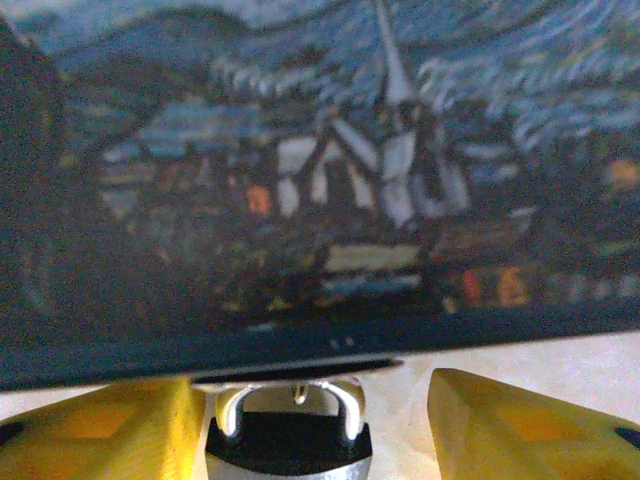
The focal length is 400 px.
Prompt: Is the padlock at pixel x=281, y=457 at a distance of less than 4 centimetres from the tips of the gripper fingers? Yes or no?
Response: yes

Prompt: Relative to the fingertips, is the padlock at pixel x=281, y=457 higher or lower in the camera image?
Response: lower

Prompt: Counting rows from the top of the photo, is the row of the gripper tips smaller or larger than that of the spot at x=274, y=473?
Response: smaller

